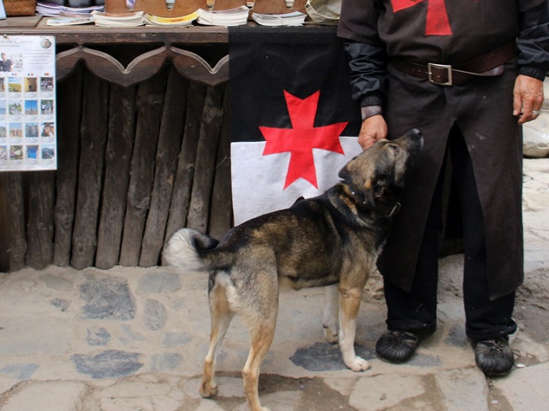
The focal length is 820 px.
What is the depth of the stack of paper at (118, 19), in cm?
401.2
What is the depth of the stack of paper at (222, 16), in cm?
400.8
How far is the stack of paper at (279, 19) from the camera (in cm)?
403.5
